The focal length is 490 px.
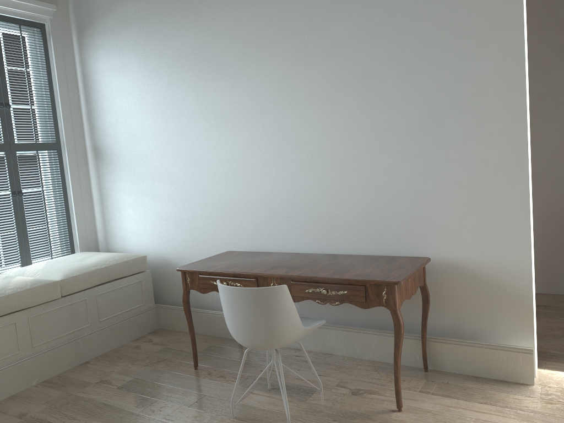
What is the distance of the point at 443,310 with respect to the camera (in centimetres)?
283

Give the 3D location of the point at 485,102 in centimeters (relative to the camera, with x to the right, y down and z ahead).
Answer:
(107, -57, 256)

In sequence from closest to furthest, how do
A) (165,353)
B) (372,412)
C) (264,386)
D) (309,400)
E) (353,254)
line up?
(372,412) < (309,400) < (264,386) < (353,254) < (165,353)

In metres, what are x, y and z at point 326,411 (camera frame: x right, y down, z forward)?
(0.22, 1.00, 2.46)

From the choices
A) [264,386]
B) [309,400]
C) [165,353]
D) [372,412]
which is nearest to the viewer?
[372,412]

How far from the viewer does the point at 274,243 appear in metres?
3.38

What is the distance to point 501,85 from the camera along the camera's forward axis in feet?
8.24

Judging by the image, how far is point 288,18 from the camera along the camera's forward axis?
3093mm

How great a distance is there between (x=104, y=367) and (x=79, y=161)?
1864mm

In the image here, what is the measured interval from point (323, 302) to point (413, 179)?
897 mm

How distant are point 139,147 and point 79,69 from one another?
3.13ft

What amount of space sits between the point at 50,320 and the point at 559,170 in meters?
3.89

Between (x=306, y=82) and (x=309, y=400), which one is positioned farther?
(x=306, y=82)

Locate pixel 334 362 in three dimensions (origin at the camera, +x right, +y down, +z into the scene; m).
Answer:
(0.32, 0.94, 3.02)

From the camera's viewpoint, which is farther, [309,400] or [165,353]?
[165,353]

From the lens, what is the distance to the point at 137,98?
3.88 metres

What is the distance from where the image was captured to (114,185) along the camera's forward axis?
13.7ft

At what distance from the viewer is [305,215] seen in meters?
3.22

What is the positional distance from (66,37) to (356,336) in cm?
342

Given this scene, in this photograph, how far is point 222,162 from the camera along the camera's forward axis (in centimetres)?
353

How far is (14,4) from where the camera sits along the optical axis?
3790 millimetres

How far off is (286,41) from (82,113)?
2.10 meters

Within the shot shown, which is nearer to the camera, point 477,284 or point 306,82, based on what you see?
point 477,284
